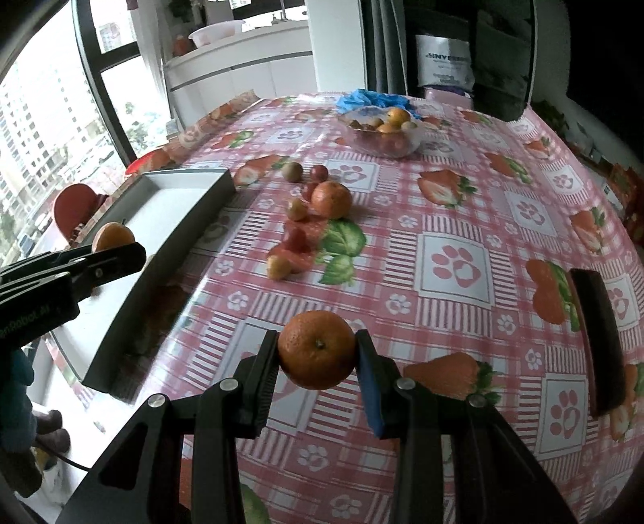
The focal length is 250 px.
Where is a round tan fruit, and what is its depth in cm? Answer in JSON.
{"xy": [316, 344], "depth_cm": 9.7}
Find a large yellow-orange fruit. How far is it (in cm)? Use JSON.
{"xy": [112, 235], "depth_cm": 11.3}
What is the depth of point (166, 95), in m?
1.192
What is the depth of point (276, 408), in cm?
14.9
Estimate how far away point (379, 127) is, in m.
0.300
